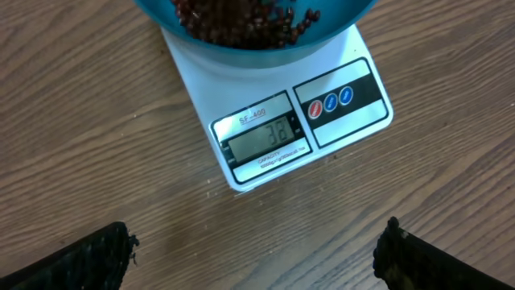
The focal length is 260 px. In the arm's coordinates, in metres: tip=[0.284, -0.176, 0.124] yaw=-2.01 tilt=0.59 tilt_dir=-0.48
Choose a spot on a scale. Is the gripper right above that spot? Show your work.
Scale: pixel (283, 113)
Spot straight below the gripper: (253, 205)
Offset right in the picture ~ 0.023 m
Offset up in the picture ~ 0.075 m
Picture right, in the arm's axes = (cos(yaw), sin(yaw)) = (cos(-2.01), sin(-2.01)) = (-0.425, -0.905)
Picture up, in the arm's axes = (-sin(yaw), cos(yaw)) = (0.905, -0.425)
Move = offset right * picture right + offset up * picture up = 0.023 * (-0.425, -0.905) + 0.075 * (0.905, -0.425) = (0.058, -0.053) m
Target = tip + move = (0.284, -0.176) + (0.058, -0.053) = (0.342, -0.229) m
Length of the move = sqrt(0.058**2 + (-0.053)**2) = 0.079 m
Lined up (within 0.02 m)? 0.079 >= 0.02, so no
